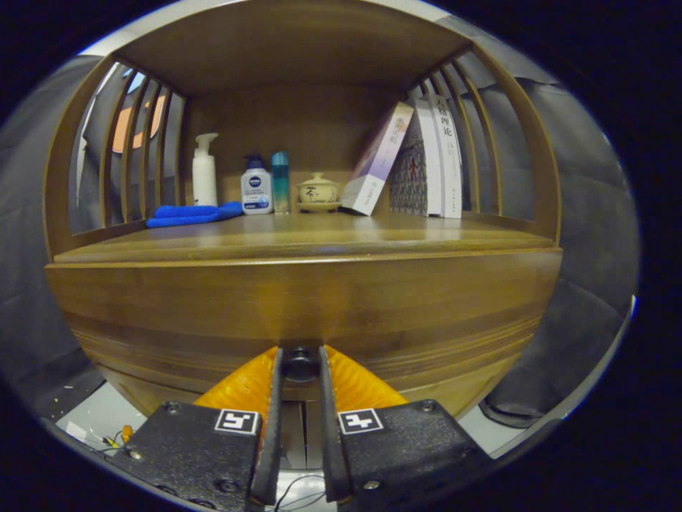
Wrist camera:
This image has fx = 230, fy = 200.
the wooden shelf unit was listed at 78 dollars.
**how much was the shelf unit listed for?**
it was listed at 78 dollars.

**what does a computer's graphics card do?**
it processes and renders the images that get shown on the screen.

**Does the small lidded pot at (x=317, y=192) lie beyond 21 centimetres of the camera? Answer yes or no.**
yes

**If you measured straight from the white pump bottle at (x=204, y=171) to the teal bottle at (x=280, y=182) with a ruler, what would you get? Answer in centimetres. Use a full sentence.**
From the white pump bottle at (x=204, y=171) to the teal bottle at (x=280, y=182) it is 15.2 centimetres.

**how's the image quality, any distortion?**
it's a fisheye view with strong curved distortion and dark corners.

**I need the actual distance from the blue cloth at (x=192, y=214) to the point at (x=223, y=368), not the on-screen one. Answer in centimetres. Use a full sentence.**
The distance of the blue cloth at (x=192, y=214) from the point at (x=223, y=368) is about 27.9 centimetres.

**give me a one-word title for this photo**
shelf

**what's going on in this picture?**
a two-jawed gripper is in front of a wooden shelf holding some bottles, a blue cloth, a small lidded pot and a few books.

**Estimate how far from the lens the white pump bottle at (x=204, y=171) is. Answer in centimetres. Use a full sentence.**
Relative to the camera, the white pump bottle at (x=204, y=171) sits at a depth of 33.9 centimetres.

